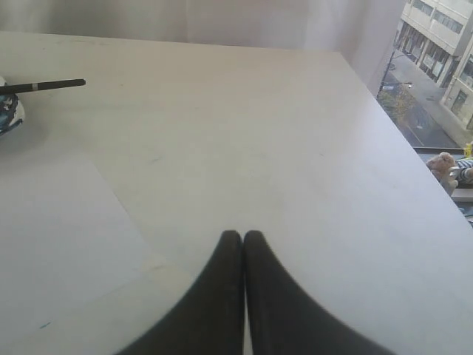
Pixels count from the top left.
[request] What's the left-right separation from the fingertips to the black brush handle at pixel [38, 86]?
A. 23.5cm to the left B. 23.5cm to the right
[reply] A
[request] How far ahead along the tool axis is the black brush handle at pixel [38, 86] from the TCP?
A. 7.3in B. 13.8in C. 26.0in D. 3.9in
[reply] B
